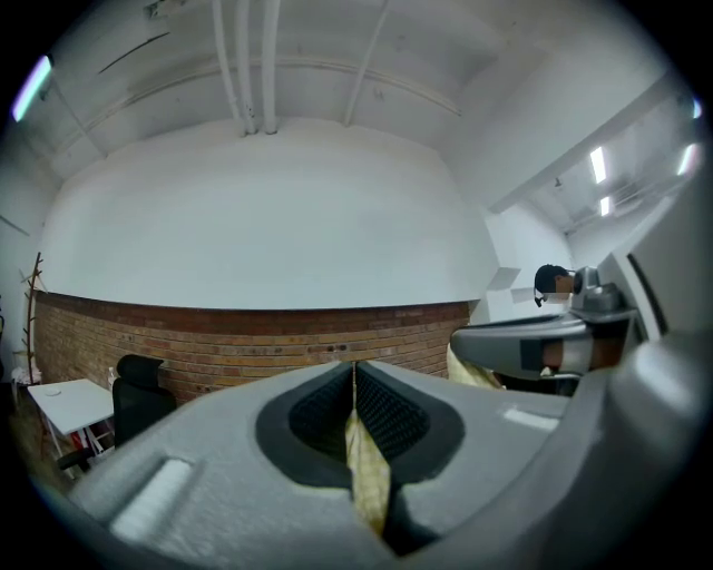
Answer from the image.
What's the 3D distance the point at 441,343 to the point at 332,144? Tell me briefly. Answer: 176.7 cm or so.
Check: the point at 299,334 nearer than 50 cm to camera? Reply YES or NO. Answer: NO
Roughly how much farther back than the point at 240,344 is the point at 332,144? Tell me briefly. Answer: Estimated 33.5 cm.
